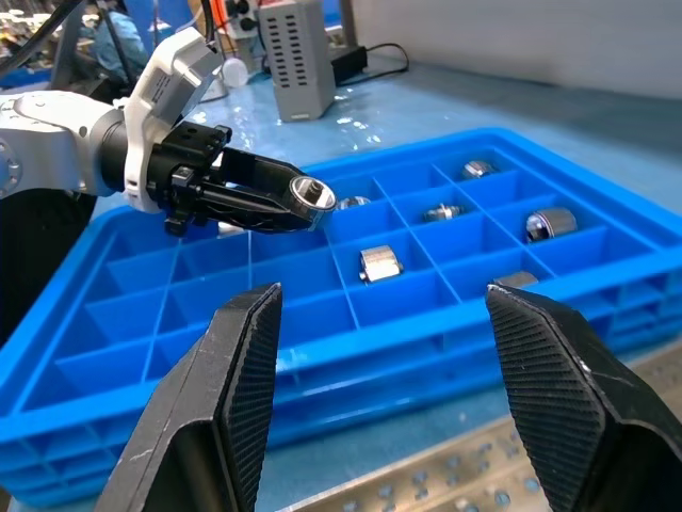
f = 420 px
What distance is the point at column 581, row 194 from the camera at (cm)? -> Around 27.4 centimetres.
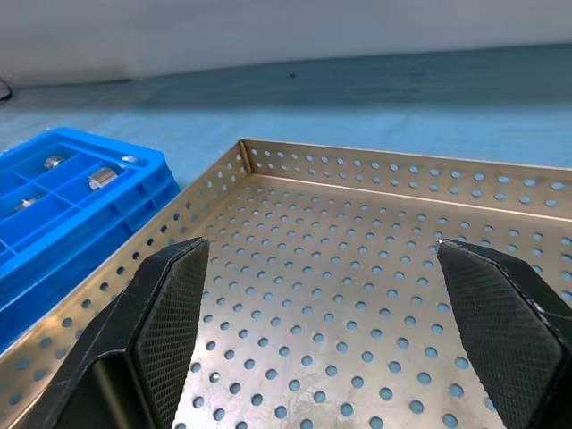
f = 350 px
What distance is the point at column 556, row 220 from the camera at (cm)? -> Around 22.5 centimetres.
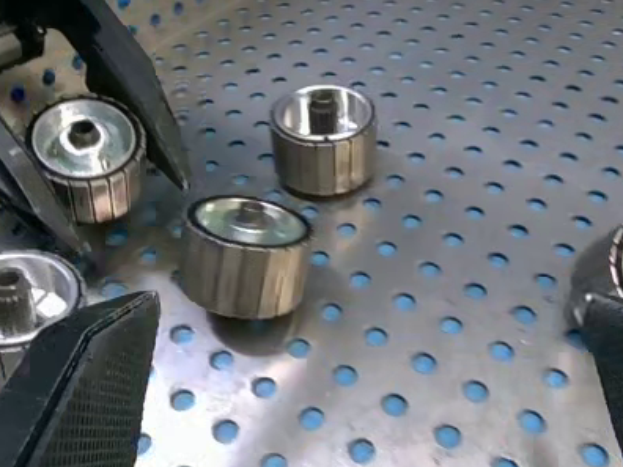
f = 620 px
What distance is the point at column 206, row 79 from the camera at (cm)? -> Around 27.4 centimetres.
